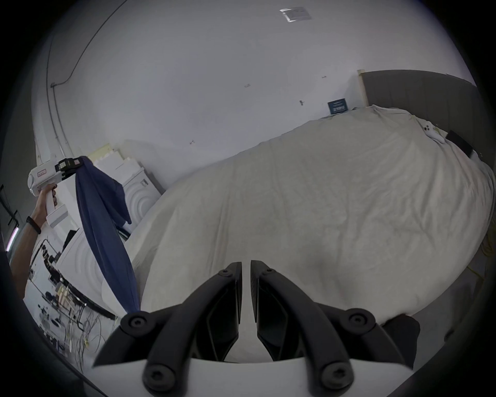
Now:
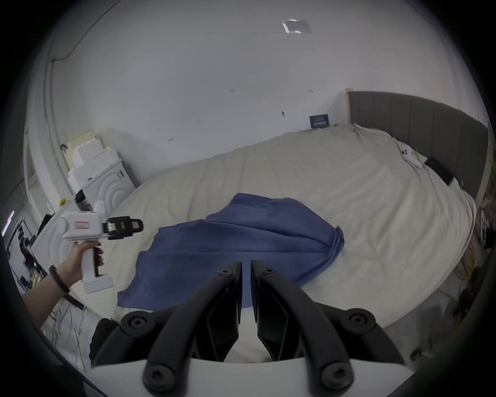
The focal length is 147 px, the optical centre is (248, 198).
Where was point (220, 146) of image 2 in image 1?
[243, 143]
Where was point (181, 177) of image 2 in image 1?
[210, 177]
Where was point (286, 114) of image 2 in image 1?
[304, 102]
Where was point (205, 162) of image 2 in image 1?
[231, 160]
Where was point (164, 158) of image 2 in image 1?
[187, 161]
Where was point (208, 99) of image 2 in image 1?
[224, 98]
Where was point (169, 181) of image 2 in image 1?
[197, 183]
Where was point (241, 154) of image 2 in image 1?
[268, 147]
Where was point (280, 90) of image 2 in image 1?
[294, 80]
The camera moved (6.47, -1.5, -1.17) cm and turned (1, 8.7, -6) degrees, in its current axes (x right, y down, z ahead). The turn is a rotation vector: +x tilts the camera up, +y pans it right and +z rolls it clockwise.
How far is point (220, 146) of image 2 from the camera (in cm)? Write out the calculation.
Match in image 1: (243, 143)
Lens distortion: small
With the camera's turn undone = (243, 143) rotated by (-1, -8.7, 6) degrees = (226, 144)
Disparity in x = 226 - 220 = 6 px, too small to triangulate
Depth ≈ 118.7 cm
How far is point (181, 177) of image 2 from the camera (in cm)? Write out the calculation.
Match in image 1: (210, 177)
Lens distortion: small
With the camera's turn undone = (210, 177) rotated by (-1, -8.7, 6) degrees = (188, 173)
Disparity in x = 188 - 181 = 7 px, too small to triangulate
Depth ≈ 88.6 cm
